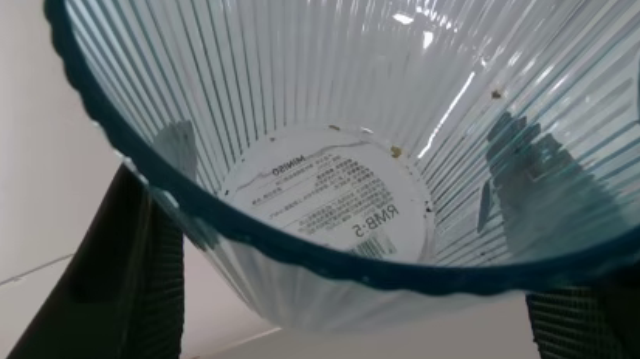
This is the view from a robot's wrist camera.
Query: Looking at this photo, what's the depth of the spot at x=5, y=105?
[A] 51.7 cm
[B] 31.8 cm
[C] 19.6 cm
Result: B
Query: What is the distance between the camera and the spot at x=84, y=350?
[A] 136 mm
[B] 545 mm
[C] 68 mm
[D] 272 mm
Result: C
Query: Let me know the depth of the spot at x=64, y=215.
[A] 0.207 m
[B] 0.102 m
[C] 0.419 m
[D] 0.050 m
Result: C
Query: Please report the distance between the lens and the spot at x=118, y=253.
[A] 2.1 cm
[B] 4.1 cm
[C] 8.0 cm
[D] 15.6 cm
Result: C
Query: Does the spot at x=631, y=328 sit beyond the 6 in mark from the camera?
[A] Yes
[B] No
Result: B
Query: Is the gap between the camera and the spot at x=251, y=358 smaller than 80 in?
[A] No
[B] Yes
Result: B
